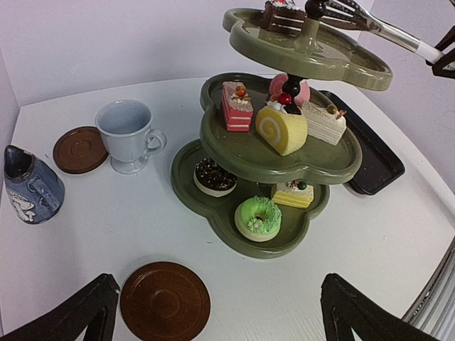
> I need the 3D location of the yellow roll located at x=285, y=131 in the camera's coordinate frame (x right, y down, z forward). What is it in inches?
2.7, -1.5, 9.8
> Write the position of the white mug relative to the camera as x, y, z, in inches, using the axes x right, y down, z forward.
-6.1, -2.8, 14.1
